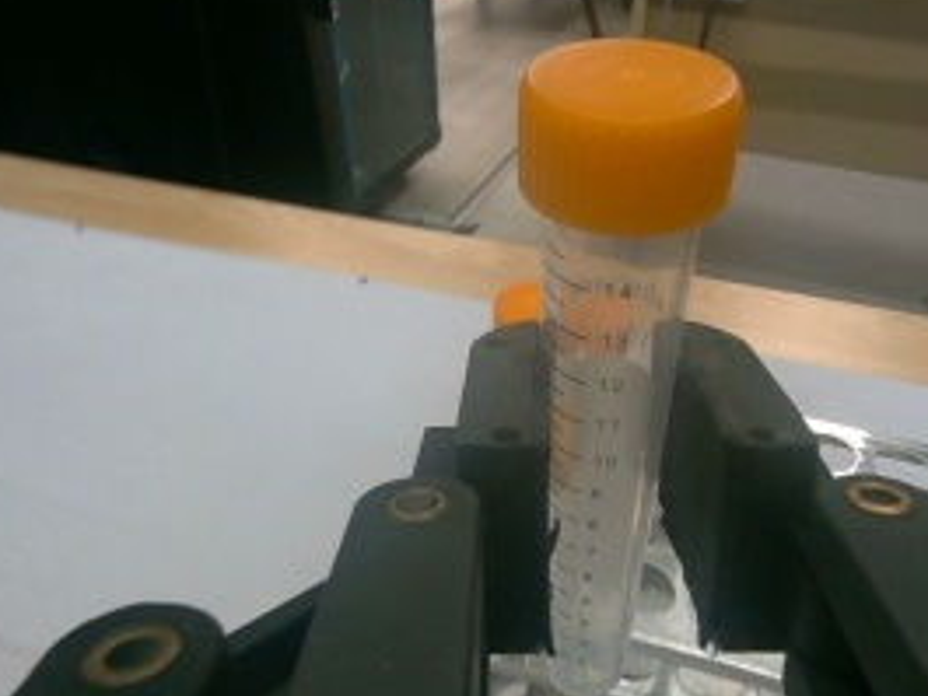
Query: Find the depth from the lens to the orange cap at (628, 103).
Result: 59 millimetres
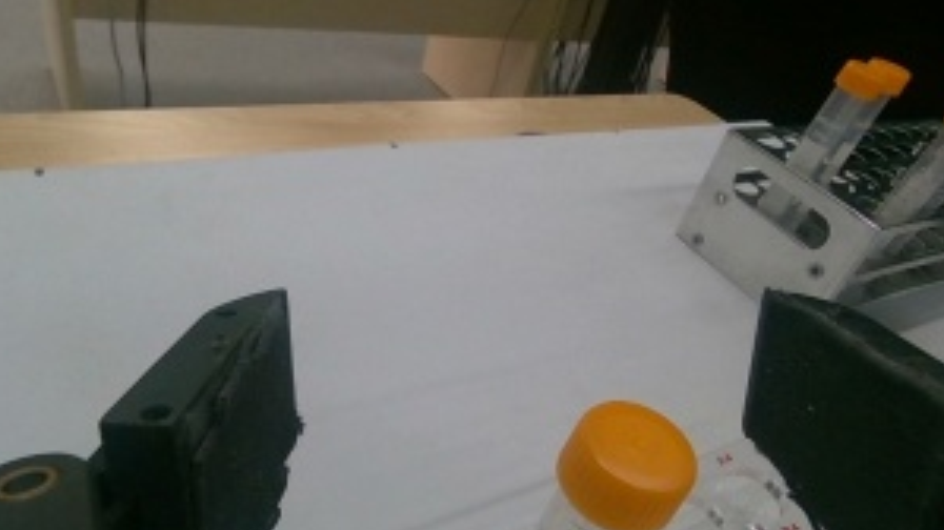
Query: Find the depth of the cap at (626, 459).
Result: 110 millimetres
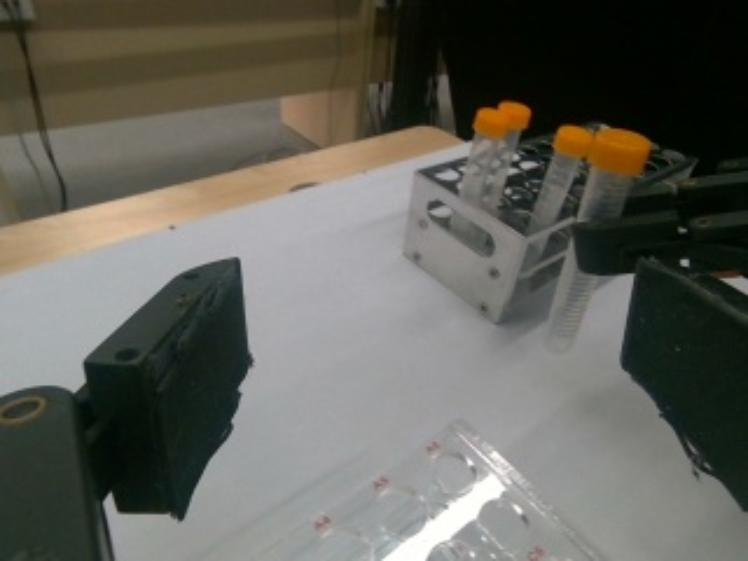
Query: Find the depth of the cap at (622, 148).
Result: 194 millimetres
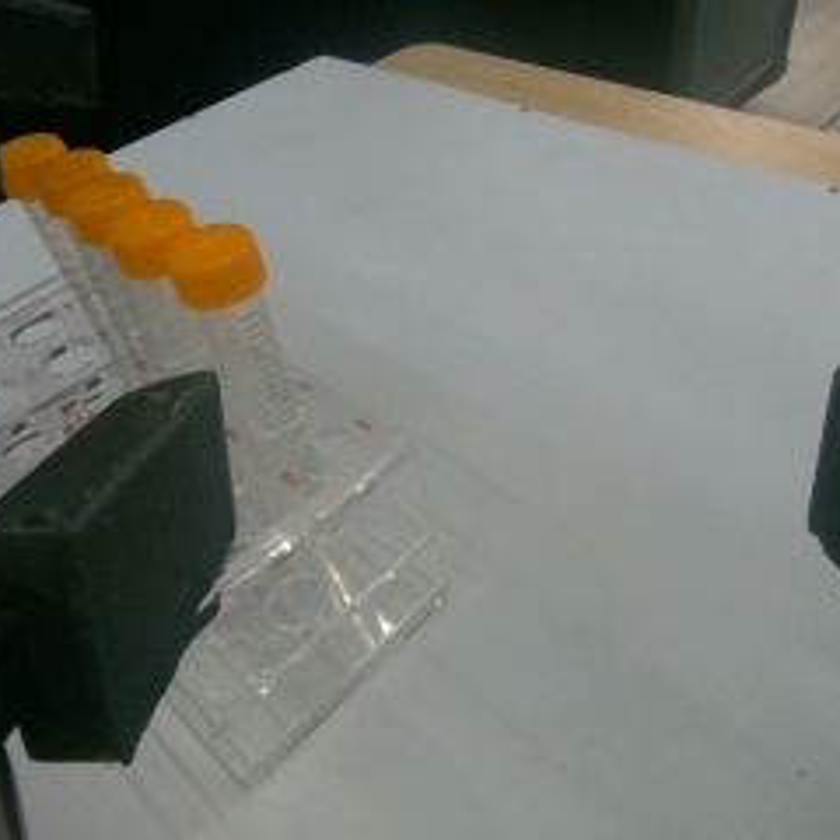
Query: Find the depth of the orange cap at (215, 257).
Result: 167 millimetres
